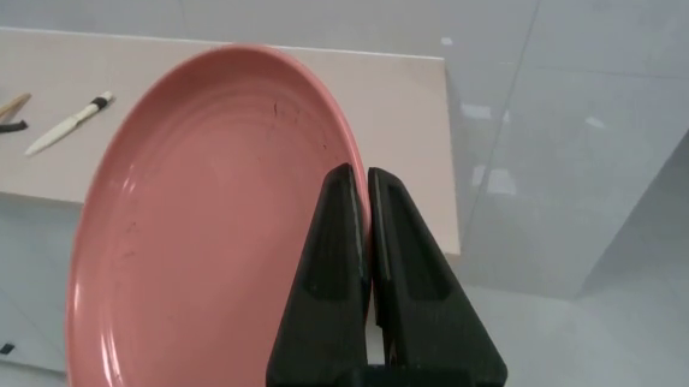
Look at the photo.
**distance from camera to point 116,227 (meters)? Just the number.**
0.193

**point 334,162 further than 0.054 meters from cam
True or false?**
True.

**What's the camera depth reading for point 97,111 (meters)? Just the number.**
0.727

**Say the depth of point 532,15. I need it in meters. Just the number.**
0.818

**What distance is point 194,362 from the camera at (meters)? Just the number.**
0.161

